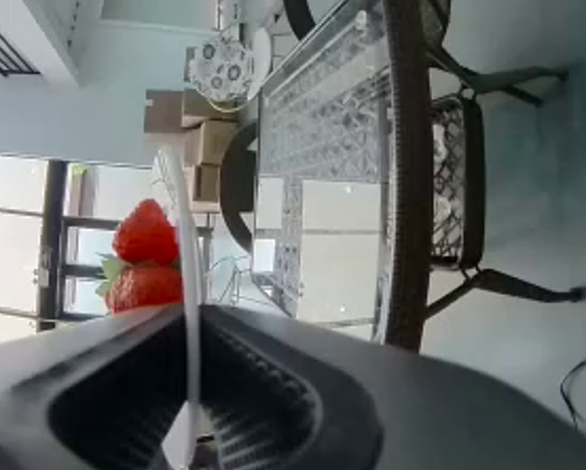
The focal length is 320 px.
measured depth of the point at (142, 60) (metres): 3.34
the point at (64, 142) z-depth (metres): 3.16
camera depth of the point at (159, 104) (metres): 3.37
